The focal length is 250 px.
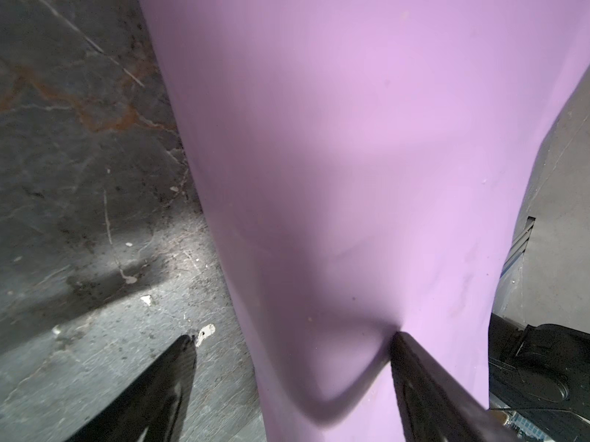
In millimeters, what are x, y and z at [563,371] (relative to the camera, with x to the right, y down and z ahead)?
(316, 166, 302)

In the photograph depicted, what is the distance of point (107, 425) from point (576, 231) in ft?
2.499

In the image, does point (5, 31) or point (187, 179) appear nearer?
point (5, 31)

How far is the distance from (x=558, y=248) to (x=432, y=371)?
70.7cm

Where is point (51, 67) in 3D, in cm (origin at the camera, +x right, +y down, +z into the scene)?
(-7.4, -4.3, 7.2)

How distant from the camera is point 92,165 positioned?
0.279ft

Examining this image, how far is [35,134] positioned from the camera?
0.246 feet

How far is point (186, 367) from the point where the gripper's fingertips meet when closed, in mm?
37

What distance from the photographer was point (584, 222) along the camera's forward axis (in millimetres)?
494

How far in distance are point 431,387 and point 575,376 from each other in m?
0.381

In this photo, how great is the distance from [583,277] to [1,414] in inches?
32.86

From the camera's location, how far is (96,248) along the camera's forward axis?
94 millimetres

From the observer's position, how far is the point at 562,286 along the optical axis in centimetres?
56.2

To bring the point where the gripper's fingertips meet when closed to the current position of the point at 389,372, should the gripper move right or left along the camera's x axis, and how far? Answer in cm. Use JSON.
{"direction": "right", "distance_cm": 4.1}

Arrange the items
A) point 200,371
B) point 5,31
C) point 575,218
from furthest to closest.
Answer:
point 575,218, point 200,371, point 5,31

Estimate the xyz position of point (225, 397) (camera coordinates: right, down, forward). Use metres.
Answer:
(-0.044, 0.103, 0.159)

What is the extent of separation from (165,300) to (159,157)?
2.45 inches

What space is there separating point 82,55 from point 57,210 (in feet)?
0.159

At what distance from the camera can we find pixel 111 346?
10.9 centimetres

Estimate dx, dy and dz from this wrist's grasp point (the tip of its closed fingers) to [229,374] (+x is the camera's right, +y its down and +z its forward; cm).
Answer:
(-3.8, 4.1, 5.9)

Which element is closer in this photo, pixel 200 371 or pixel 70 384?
pixel 70 384

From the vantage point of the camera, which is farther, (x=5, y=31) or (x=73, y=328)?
(x=73, y=328)

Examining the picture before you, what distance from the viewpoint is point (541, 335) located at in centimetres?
34.3

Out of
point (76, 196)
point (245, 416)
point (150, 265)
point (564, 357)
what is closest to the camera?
point (76, 196)

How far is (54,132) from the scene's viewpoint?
7.7 cm

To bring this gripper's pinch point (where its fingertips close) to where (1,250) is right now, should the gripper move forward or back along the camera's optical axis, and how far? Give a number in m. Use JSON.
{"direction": "back", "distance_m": 0.017}

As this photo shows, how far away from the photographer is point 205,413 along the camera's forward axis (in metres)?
0.154
